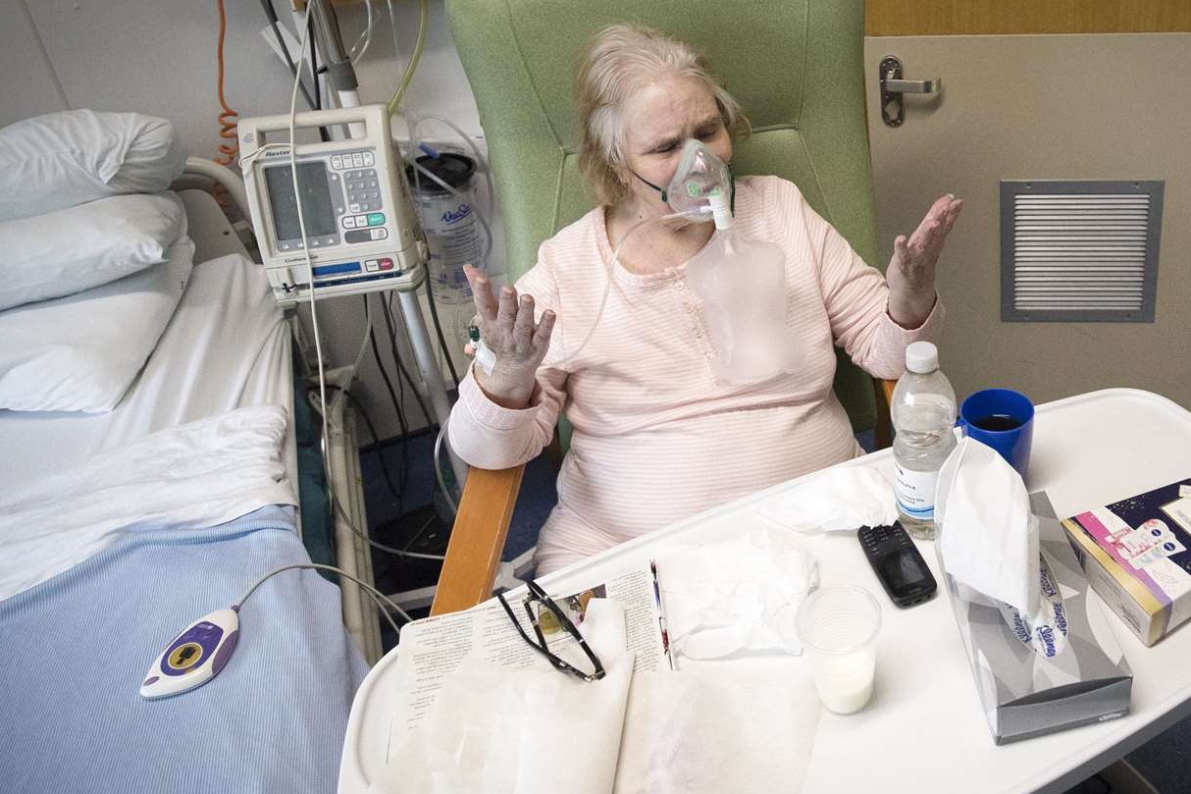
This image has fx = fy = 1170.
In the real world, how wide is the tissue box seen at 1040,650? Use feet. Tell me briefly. I'd estimate 0.3 ft.
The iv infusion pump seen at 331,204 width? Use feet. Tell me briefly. Somewhere near 0.6 ft.
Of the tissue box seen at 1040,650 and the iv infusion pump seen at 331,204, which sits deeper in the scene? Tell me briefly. The iv infusion pump is further away.
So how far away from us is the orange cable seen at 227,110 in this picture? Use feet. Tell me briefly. It's about 5.9 ft away.
